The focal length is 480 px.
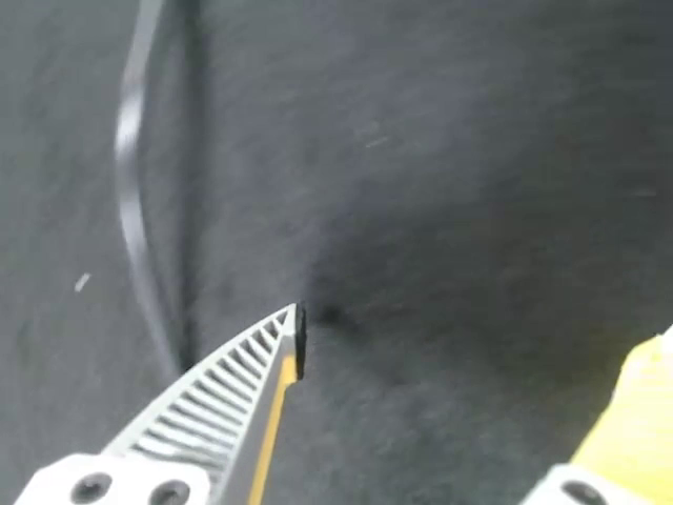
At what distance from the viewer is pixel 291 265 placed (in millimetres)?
129

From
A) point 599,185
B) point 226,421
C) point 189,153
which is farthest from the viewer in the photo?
point 189,153

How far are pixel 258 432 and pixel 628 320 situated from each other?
0.285ft

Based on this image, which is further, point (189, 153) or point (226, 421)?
point (189, 153)

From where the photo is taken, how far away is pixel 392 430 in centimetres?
12.9

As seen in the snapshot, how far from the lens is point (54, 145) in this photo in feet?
0.47

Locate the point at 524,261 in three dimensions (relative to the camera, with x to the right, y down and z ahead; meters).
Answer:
(0.047, 0.004, 0.114)

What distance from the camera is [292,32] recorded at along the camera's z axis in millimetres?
119

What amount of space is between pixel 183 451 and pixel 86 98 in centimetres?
10.5

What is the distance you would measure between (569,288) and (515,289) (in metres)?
0.01

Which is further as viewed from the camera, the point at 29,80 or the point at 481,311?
the point at 29,80

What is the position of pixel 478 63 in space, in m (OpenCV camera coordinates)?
(0.035, -0.042, 0.110)

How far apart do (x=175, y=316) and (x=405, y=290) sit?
0.07m

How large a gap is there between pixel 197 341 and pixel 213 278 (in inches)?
0.79

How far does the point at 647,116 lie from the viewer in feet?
0.34

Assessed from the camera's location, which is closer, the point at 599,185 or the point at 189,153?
the point at 599,185

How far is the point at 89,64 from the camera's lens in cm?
13.5

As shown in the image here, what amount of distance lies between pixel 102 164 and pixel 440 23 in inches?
3.90

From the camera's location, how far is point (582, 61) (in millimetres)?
105

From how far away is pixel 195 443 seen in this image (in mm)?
82

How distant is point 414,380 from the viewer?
0.12 m

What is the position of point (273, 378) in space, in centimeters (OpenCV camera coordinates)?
(-1.1, 2.7, 10.0)

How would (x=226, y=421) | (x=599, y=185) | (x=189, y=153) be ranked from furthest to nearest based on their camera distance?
(x=189, y=153)
(x=599, y=185)
(x=226, y=421)
